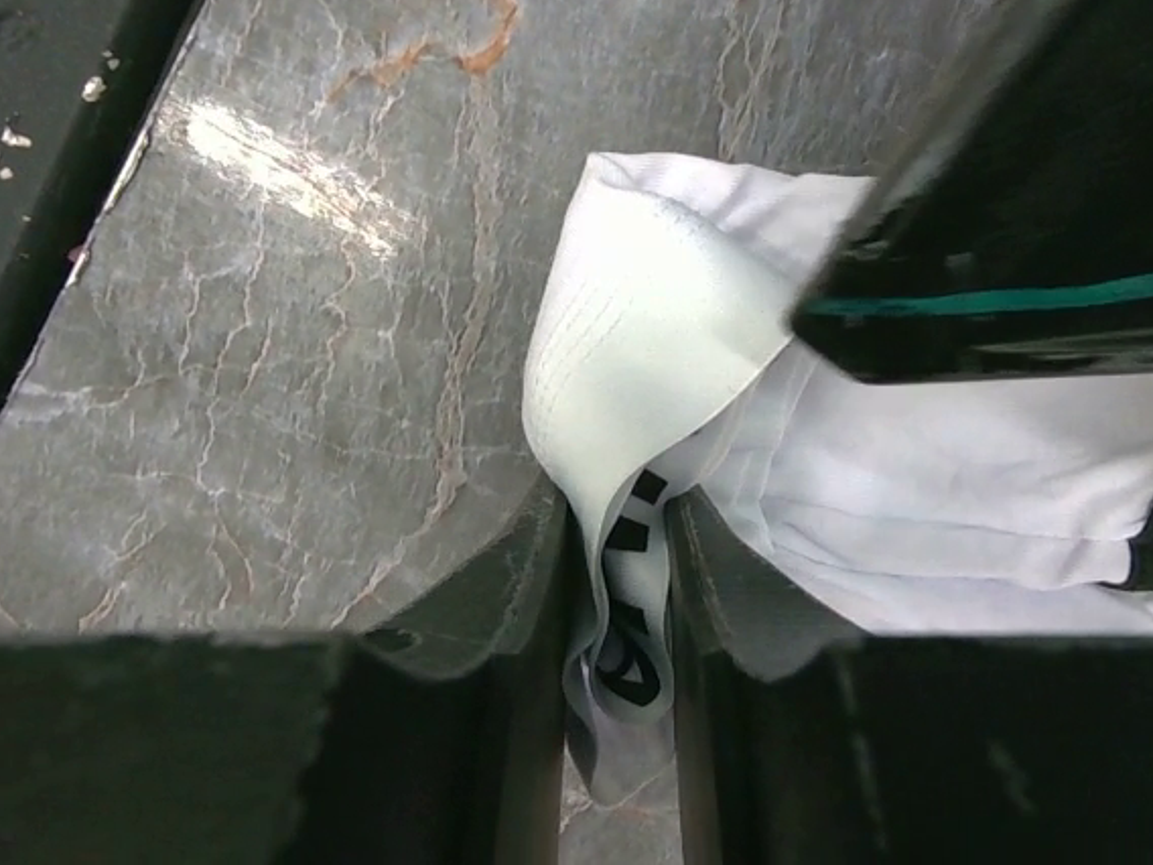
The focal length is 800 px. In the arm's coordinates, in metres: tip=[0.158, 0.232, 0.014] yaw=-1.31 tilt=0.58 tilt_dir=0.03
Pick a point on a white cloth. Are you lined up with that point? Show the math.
White cloth: at (932, 508)
Going straight down, the gripper lands at: (619, 490)
Error right in the picture: about 0.060 m
Error up in the picture: about -0.005 m
Picture right, in the arm's axes = (cos(yaw), sin(yaw)) = (cos(-1.31), sin(-1.31)) = (0.258, -0.966)
Picture up, in the arm's axes = (-sin(yaw), cos(yaw)) = (0.966, 0.258)
Move = error right * picture right + error up * picture up = 0.060 * (0.258, -0.966) + (-0.005) * (0.966, 0.258) = (0.011, -0.059) m
Target = tip + move = (0.158, 0.232) + (0.011, -0.059) = (0.169, 0.173) m
Length of the move = sqrt(0.011^2 + (-0.059)^2) = 0.060 m
Lined up (within 0.02 m)? 0.060 >= 0.02, so no
